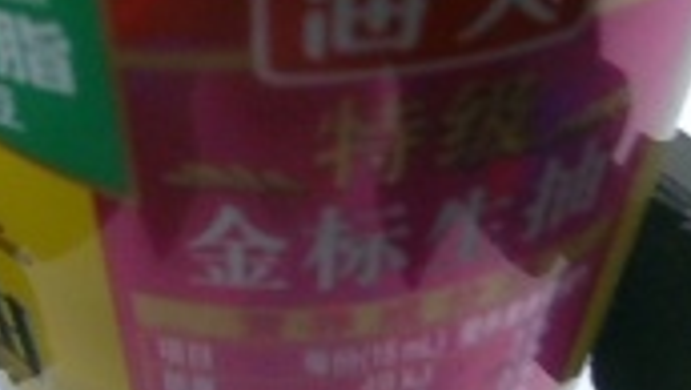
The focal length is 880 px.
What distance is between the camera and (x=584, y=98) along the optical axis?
3.8cm

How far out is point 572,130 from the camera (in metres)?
0.039

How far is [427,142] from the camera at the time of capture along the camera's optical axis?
3.5 cm

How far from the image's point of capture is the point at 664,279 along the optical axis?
0.272 feet

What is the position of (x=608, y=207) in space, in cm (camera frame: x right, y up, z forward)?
(1.3, 0.0, 4.6)

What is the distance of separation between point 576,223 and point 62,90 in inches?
0.99

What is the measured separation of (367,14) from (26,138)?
0.016 metres

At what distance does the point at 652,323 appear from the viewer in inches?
3.34

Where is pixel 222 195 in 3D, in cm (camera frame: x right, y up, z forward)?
(-0.5, 0.0, 3.6)

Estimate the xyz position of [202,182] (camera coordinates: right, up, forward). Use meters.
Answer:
(-0.006, 0.000, 0.036)

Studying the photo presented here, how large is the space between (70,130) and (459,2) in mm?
16

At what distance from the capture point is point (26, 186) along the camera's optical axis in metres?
0.038

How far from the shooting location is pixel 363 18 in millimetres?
31

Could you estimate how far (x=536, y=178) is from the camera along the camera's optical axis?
40mm

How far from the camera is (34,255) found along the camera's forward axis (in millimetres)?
42
